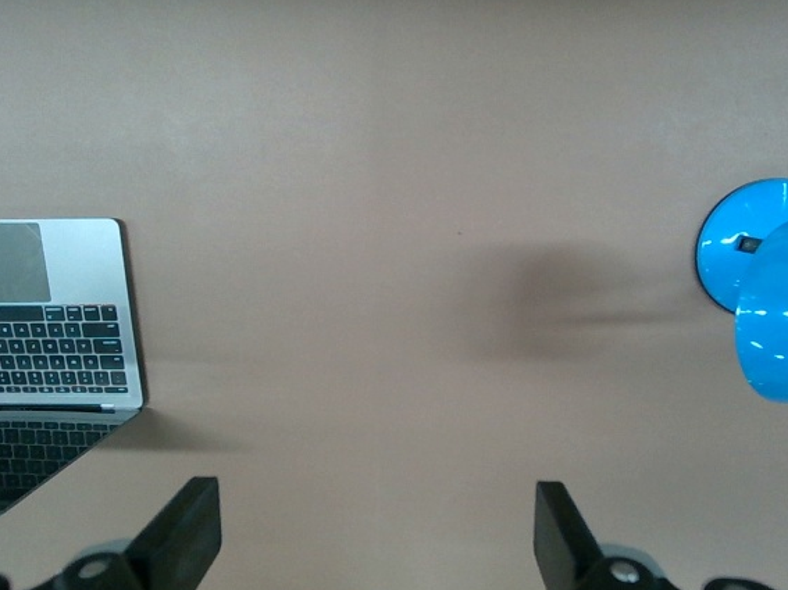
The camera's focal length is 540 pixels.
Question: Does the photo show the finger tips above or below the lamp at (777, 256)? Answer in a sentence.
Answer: In the photo, the finger tips are below the lamp at (777, 256).

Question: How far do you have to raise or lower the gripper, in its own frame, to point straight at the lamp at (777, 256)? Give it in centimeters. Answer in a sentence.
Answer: For the arm to point straight at the lamp at (777, 256), its up/down shift in the tool frame is 6.5 centimeters up.

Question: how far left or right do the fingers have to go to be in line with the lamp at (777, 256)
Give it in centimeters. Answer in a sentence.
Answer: The sideways correction needed to align the end effector with the lamp at (777, 256) is 22.7 centimeters right.

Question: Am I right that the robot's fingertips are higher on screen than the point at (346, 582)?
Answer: Yes.

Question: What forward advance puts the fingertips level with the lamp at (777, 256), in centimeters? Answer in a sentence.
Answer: The lamp at (777, 256) lies ahead of the gripper tips, along the gripper axis, by 16.1 centimeters.

